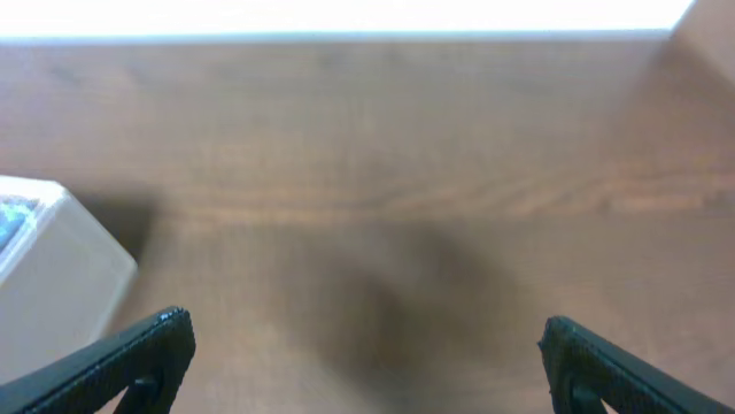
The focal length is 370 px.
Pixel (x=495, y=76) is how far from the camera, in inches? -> 19
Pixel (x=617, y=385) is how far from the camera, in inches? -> 3
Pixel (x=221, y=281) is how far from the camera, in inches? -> 12
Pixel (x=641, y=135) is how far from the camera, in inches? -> 17
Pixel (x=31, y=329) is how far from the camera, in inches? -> 8
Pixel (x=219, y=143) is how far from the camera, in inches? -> 16
